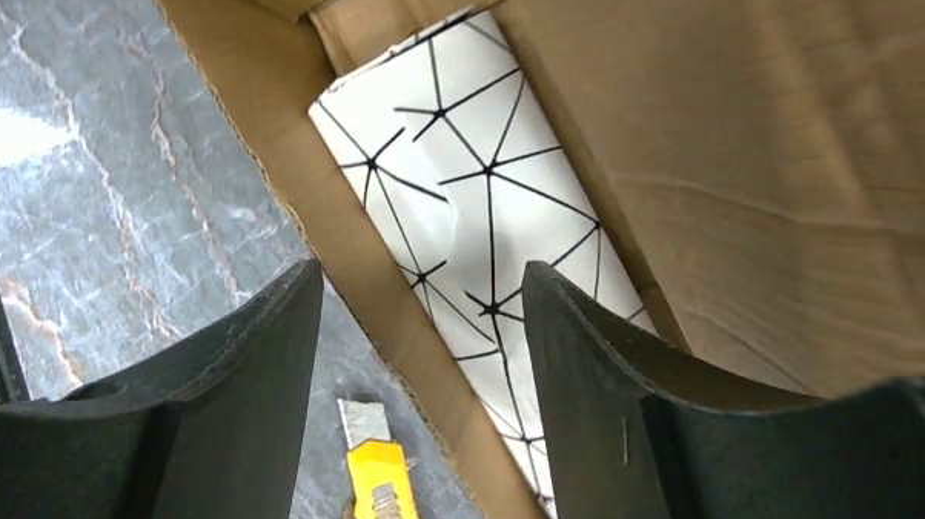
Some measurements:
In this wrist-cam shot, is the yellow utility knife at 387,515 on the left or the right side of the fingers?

It's left for the yellow utility knife at 387,515.

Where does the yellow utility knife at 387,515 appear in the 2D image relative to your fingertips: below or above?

The yellow utility knife at 387,515 appears below the fingertips in the 2D image.

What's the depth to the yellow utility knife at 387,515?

0.244 m, roughly.

